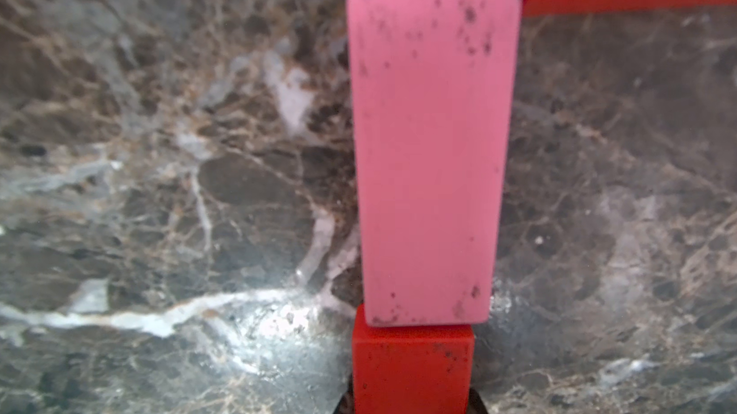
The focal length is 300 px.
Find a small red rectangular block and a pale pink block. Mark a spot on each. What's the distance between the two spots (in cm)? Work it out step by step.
Small red rectangular block: pixel (411, 362), depth: about 7.3 cm
Pale pink block: pixel (437, 258), depth: about 6.4 cm
Offset across the image: about 2.5 cm
Depth offset = 7.3 - 6.4 = 0.9 cm
Total distance = sqrt(offset across the image^2 + depth offset^2) = sqrt(2.5^2 + 0.9^2) = 2.7 cm
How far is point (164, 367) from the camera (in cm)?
8.9
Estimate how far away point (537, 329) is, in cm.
9.1
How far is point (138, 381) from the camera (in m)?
0.091
